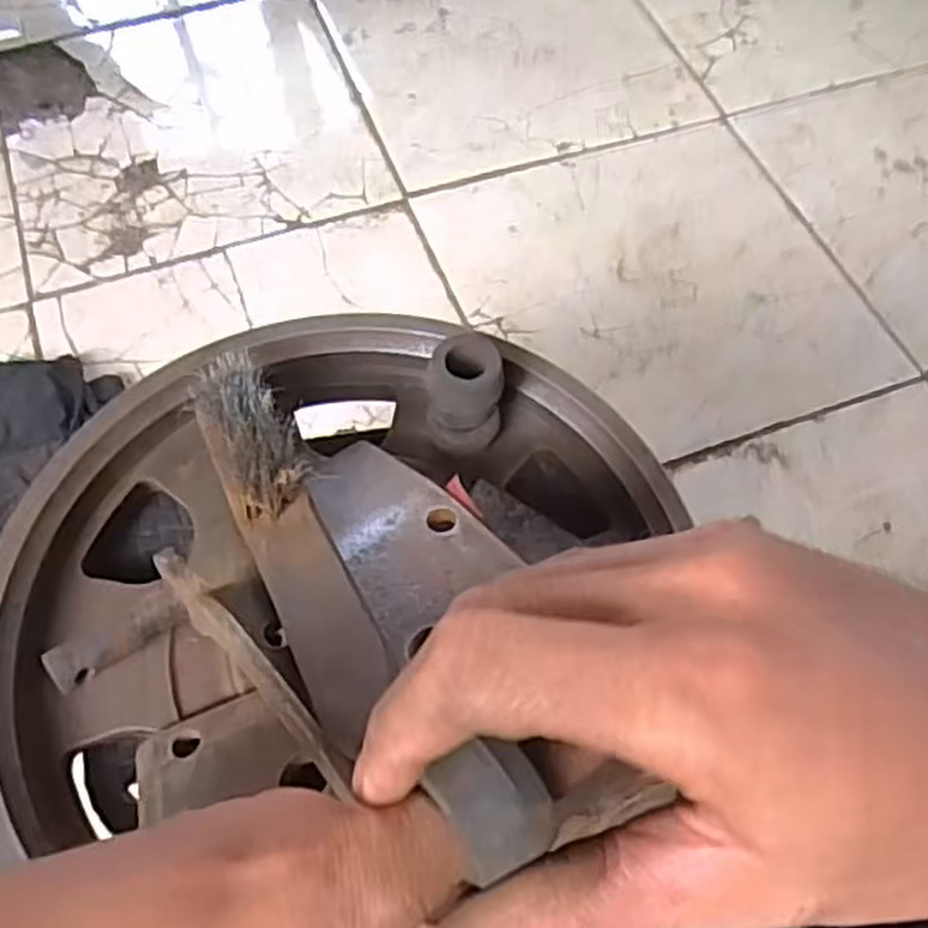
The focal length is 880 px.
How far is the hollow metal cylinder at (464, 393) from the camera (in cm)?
40.9
